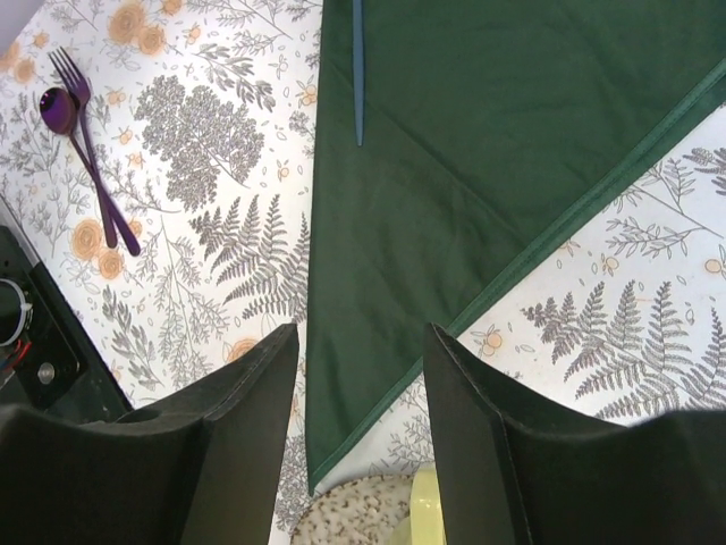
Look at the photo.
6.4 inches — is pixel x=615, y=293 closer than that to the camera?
no
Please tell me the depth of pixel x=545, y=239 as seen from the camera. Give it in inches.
The depth is 11.8 inches.
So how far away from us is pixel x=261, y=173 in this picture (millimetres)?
The camera is 376 millimetres from pixel x=261, y=173.
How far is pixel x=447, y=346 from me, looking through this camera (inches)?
The camera is 4.7 inches from pixel x=447, y=346.
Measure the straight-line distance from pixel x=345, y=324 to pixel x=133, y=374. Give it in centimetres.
Close to 20.7 centimetres.
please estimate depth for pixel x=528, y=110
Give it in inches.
Estimated at 12.3 inches.
